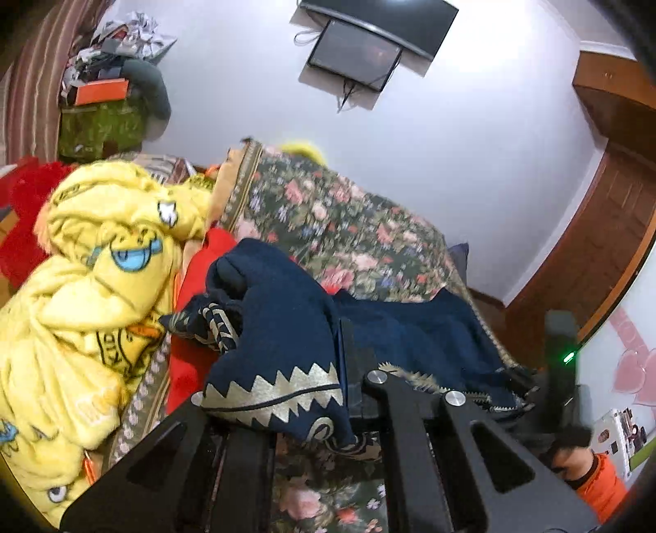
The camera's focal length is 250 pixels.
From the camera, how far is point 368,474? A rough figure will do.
0.18 m
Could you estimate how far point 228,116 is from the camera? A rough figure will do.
1.12 m
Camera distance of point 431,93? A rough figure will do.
1.05 m
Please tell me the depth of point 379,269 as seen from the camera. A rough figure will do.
0.50 m
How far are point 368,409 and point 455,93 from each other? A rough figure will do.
1.56 m
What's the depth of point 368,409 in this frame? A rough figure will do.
0.07 m
